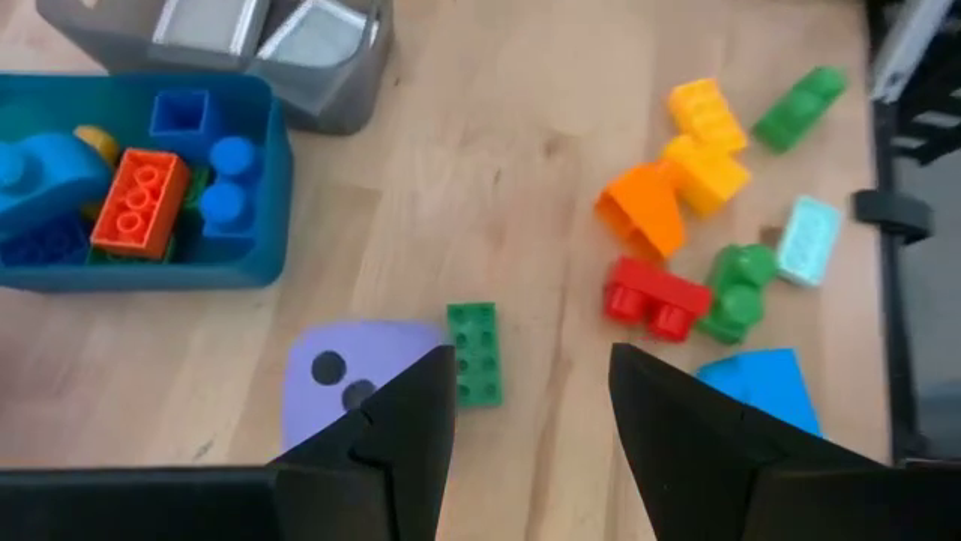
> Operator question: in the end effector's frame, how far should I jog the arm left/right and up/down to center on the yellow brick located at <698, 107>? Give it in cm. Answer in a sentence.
The sideways and vertical offset from the gripper's axis to the yellow brick located at <698, 107> is 15.0 centimetres to the right and 5.0 centimetres up.
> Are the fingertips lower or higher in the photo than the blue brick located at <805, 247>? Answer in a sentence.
The fingertips are lower in the photo.
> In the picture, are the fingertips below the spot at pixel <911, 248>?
Yes.
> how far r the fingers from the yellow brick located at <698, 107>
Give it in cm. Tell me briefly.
33.0 centimetres, roughly.
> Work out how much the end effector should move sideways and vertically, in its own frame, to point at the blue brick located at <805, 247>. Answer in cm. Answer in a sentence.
In the gripper's own frame, pointing the fingers straight at the blue brick located at <805, 247> calls for a shift of 21.8 centimetres to the right and 4.3 centimetres down.
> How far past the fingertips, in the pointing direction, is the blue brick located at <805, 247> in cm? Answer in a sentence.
It's 23.5 centimetres.
